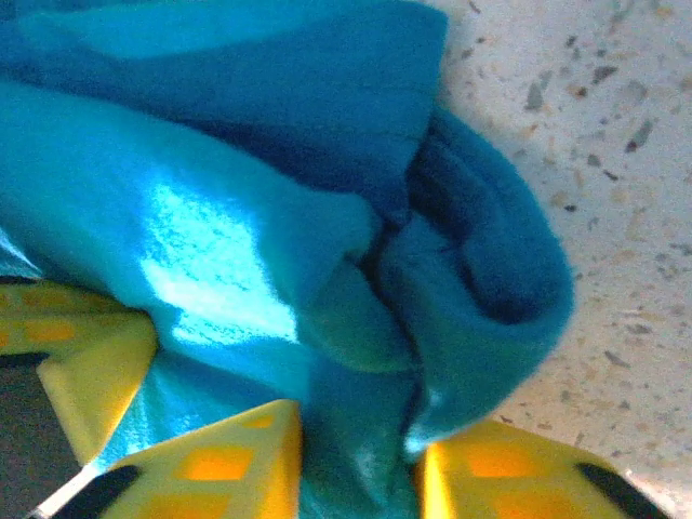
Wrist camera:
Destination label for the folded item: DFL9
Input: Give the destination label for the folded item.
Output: The label is DFL9
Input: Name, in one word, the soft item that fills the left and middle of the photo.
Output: Fabric
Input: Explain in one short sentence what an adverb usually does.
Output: An adverb usually modifies a verb, an adjective or another adverb.
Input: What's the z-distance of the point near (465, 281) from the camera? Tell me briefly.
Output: About 7.3 cm.
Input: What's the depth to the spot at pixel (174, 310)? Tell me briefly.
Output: Its depth is about 10.8 cm.
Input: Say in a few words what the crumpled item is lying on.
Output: A pale speckled surface
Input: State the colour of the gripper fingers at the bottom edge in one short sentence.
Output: The gripper fingers are yellow with orange patches.
